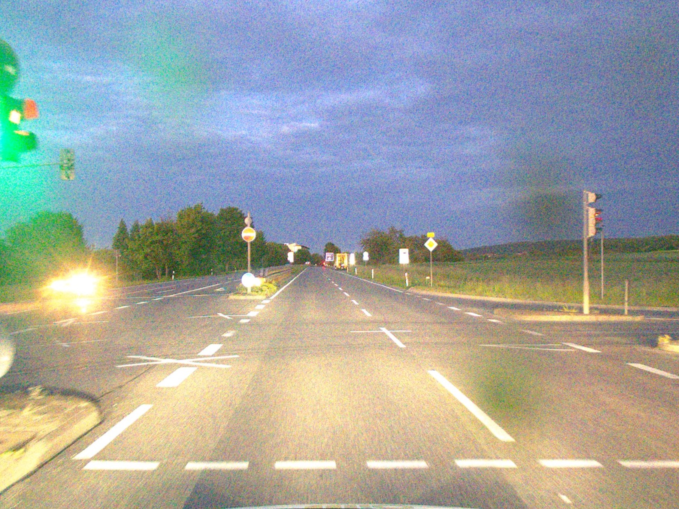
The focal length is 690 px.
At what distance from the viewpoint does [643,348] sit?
1349 centimetres

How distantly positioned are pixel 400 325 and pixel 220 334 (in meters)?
5.12

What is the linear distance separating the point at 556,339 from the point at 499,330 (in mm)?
2301

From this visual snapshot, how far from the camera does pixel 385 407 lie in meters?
7.42

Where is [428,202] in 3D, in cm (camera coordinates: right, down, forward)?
(536, -302, 4153)

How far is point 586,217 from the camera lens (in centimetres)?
2159

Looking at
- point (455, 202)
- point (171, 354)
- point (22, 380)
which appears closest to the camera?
point (22, 380)

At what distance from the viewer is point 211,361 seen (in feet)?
35.4

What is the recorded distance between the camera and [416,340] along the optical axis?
14136 millimetres

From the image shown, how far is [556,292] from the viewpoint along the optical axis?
102 ft

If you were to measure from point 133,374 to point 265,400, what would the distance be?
2.50 m

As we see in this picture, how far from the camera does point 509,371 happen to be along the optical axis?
10.3m

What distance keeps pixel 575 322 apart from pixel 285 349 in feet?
34.5

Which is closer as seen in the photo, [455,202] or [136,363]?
[136,363]

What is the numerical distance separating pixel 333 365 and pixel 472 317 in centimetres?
1118

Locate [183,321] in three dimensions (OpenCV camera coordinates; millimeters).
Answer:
(-4199, 1716, 18341)

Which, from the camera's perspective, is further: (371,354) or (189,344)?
(189,344)

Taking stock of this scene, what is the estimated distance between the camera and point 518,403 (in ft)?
25.7

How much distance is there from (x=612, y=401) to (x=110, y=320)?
14352 mm

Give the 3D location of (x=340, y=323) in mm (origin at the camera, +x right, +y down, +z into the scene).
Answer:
(40, 1732, 17948)

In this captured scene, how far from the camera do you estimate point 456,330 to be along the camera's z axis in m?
16.6

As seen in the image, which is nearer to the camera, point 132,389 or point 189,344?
point 132,389

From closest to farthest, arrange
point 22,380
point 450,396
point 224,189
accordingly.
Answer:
point 450,396 < point 22,380 < point 224,189
